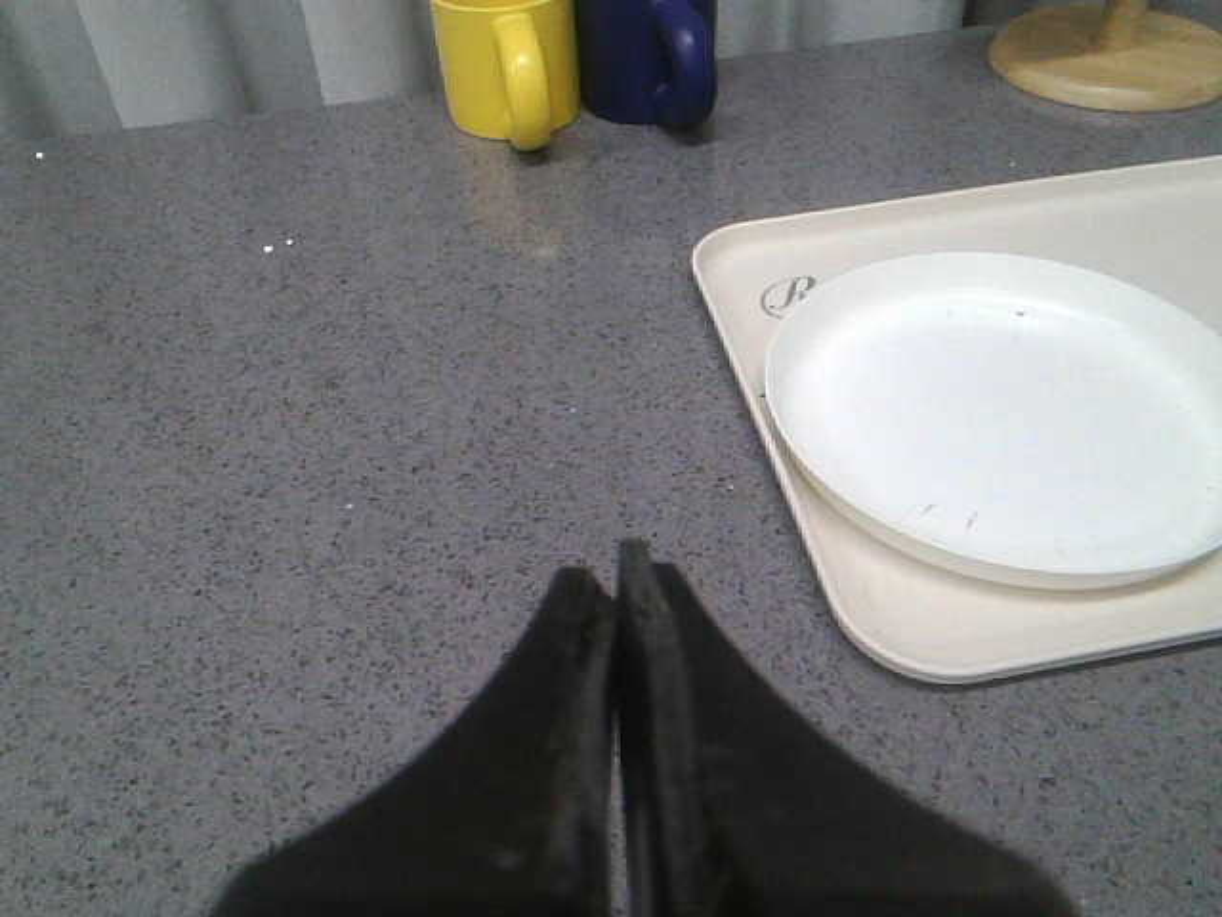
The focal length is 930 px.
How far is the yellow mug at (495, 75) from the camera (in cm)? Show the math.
Real size ≈ 8.2 cm
Endpoints: (443, 75), (577, 75)
Size in the image = 577 - 443 = 134 px
Depth = focal length × real size / size in the image = 930 × 8.2 / 134 = 56.9 cm
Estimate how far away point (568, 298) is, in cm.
46.0
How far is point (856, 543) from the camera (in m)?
0.335
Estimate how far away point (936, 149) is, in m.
0.551
